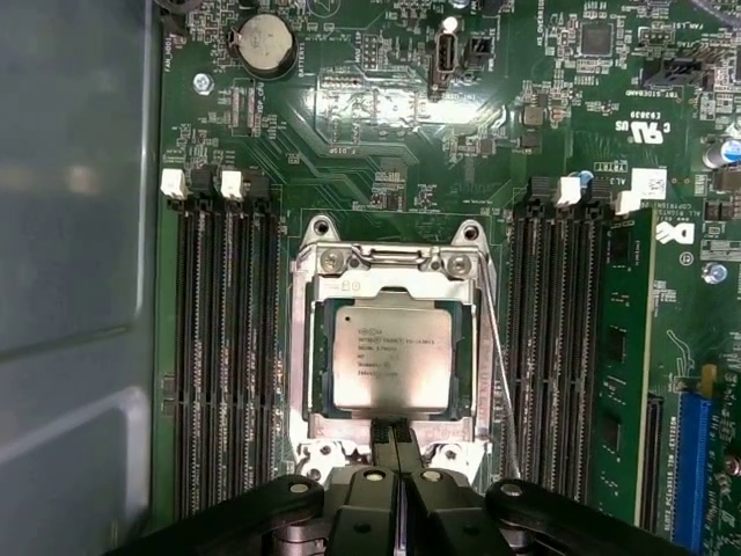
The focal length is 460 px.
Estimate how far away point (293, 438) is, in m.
0.175
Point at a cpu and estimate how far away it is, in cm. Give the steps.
Pixel: (393, 358)
Edges: (333, 358), (452, 363)
Apparent size = √((452 − 333)² + (363 − 358)²) = 119 px
Real size ≈ 4.4 cm
Distance = focal length × real size ÷ apparent size = 460 × 4.4 ÷ 119 = 17.0 cm
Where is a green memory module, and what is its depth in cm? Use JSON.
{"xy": [621, 349], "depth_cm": 15.5}
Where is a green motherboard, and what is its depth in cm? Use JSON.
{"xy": [382, 105], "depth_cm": 17.2}
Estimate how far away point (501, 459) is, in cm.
17.5
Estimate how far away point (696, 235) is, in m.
0.173
